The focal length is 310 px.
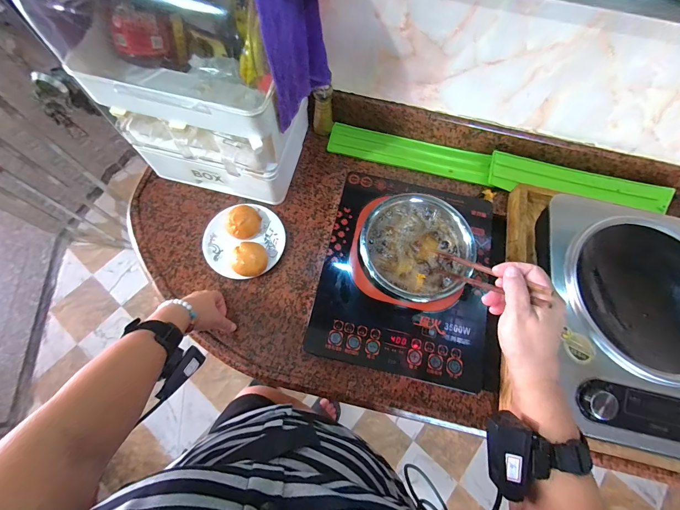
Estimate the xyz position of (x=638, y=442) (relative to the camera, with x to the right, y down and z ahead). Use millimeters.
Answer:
(462, 290, 477)

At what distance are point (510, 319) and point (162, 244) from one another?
0.61 m

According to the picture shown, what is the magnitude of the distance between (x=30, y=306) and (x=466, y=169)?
170.9 centimetres

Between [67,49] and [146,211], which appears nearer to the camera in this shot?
[67,49]

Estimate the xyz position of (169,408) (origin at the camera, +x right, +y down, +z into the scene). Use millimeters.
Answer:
(-646, 583, 1168)

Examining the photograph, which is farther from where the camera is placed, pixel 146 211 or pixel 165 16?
pixel 146 211

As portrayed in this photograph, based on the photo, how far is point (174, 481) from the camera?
8.07 inches

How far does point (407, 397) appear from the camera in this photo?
1.786 ft

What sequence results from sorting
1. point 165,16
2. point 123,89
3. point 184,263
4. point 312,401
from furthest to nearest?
point 312,401 → point 184,263 → point 165,16 → point 123,89

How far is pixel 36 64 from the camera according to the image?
19.82 inches

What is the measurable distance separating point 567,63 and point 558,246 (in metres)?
0.31

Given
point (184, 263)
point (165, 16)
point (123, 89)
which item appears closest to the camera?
point (123, 89)

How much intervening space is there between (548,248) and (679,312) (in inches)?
9.01

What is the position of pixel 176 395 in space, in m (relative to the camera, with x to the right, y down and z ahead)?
(-0.629, 0.540, 1.183)

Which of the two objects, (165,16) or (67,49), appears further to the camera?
(165,16)

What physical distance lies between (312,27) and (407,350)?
1.839 ft

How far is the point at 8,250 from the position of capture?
51.68 inches

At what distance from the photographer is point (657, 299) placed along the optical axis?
1.716ft

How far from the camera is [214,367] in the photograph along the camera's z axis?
1.25 metres

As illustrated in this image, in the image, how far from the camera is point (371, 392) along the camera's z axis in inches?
21.34

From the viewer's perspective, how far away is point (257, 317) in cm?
57.6

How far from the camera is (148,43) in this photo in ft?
1.58

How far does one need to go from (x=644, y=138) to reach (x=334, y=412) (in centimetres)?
122.0
